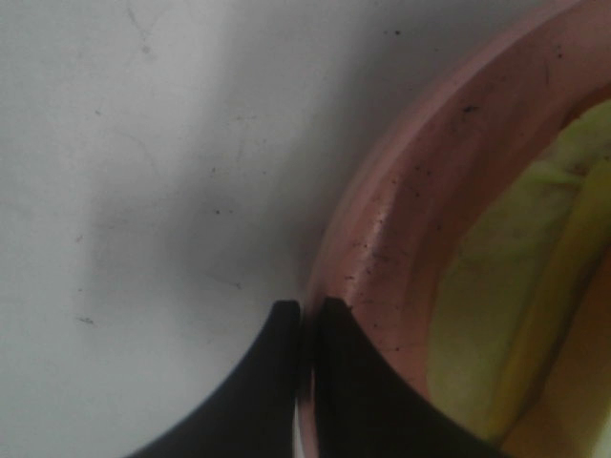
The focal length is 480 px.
Input: The pink plate at (401, 229) to the sandwich at (516, 286), how far?
Output: 3.4 cm
Input: The spot at pixel (18, 292) to the spot at pixel (224, 269), how far?
Output: 5.8 cm
Input: The spot at pixel (405, 363) to the spot at pixel (170, 290), how far?
Output: 7.3 cm
Input: The spot at pixel (125, 244) to the spot at pixel (475, 291), how far?
Output: 10.0 cm
Input: Depth reading at the spot at pixel (170, 290)?
Output: 14.3 cm
Input: Check whether the distance from the camera to the pink plate at (401, 229) is below 31 cm. Write 1 for yes and 0 for no.
Output: 1
Input: Let me know the depth of the spot at pixel (475, 291).
Output: 13.3 cm
